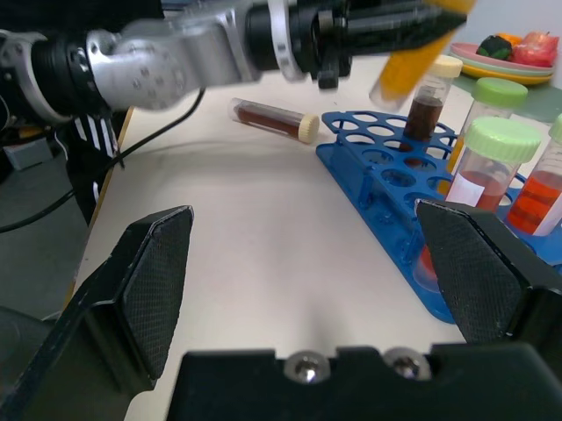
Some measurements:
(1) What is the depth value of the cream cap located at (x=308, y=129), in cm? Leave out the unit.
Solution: 38.9
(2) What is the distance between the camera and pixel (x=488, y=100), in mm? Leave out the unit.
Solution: 235
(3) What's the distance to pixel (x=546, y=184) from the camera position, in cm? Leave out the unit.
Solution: 20.8
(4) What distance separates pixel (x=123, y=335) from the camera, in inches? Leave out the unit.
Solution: 2.5
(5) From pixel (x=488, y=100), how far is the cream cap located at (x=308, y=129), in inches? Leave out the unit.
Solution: 7.4
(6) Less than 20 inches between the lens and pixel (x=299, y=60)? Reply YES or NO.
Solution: YES.
